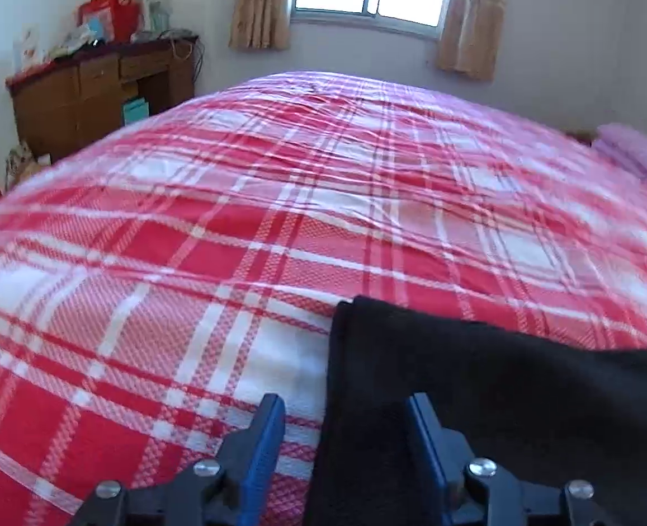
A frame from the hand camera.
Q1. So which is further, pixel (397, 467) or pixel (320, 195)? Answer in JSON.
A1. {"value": "pixel (320, 195)"}

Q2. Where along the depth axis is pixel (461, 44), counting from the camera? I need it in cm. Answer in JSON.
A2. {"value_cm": 159.2}

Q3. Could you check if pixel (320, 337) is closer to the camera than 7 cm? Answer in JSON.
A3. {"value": false}

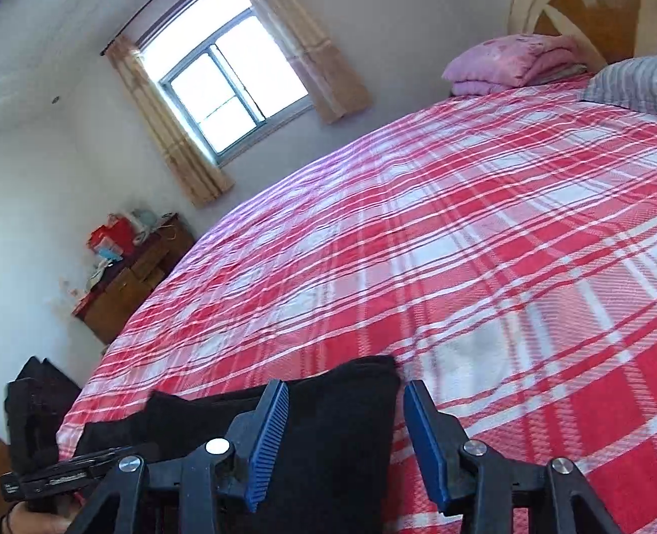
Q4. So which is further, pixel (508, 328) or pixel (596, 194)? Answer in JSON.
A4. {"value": "pixel (596, 194)"}

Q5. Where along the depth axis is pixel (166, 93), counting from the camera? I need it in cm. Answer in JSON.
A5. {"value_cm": 205.3}

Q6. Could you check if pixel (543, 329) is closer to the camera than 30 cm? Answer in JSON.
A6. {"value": true}

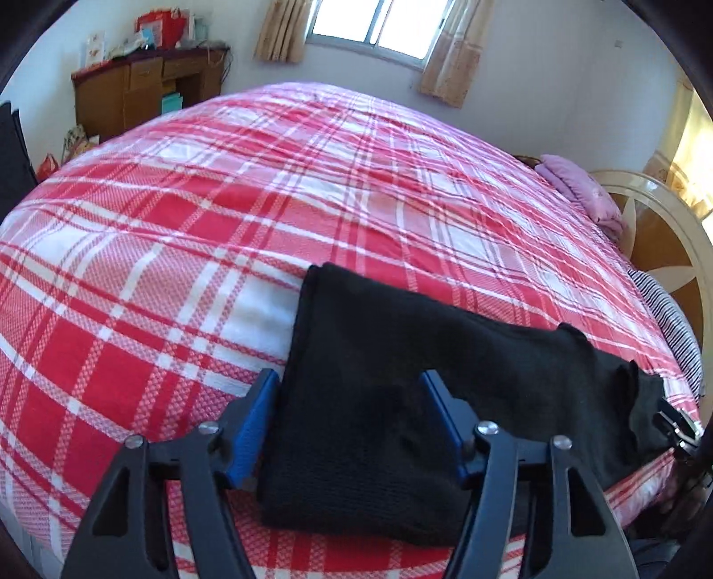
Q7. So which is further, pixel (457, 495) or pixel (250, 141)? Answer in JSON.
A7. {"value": "pixel (250, 141)"}

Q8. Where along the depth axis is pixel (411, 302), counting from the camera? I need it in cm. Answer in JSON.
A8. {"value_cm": 14.8}

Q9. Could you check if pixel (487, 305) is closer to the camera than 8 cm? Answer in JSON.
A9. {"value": false}

